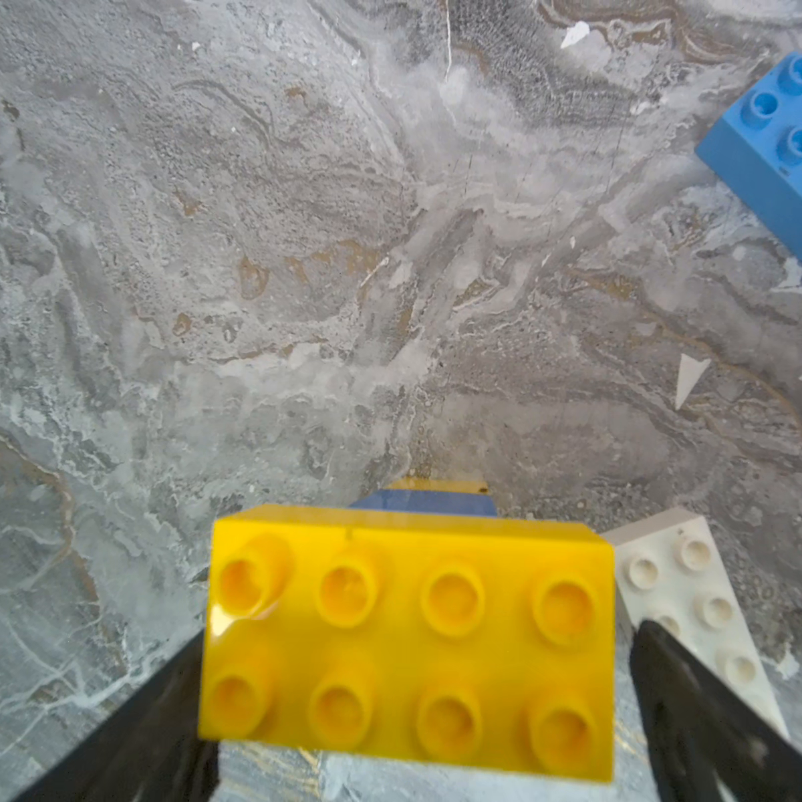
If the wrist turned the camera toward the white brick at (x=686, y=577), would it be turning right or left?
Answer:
right
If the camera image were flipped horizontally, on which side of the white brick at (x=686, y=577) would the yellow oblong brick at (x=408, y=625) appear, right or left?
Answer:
right
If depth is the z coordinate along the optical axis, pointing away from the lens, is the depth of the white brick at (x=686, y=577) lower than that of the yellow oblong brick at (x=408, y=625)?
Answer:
no
